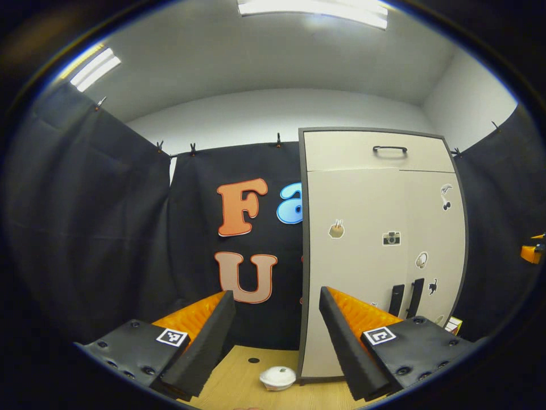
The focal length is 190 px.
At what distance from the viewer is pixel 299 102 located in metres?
1.243

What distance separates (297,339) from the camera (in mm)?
705

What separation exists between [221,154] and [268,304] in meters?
0.980

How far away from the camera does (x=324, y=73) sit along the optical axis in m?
1.186

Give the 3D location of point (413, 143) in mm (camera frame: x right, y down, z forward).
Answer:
(465, -235, 438)

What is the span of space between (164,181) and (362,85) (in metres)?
1.912

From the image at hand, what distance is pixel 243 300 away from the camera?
2.574ft

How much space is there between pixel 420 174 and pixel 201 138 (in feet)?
4.500

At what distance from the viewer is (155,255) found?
74.8 cm

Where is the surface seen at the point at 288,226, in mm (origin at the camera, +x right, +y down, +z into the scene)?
(72, 115, 829)

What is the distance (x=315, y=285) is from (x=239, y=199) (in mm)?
637

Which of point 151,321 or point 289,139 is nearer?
point 151,321

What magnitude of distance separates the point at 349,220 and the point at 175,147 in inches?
54.43

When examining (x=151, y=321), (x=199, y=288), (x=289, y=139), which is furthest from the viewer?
(x=289, y=139)

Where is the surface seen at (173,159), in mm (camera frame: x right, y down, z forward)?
(-663, -342, 1050)

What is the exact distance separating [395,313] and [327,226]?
1.096 feet

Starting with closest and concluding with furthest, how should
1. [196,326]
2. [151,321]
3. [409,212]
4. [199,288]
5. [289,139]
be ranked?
[196,326] → [409,212] → [151,321] → [199,288] → [289,139]

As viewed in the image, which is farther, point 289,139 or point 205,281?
point 289,139

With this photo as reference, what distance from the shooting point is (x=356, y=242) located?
400 mm

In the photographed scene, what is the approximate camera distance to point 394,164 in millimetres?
443

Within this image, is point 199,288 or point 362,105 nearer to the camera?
point 199,288

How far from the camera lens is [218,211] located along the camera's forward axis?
901mm

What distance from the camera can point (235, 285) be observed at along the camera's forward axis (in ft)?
2.633
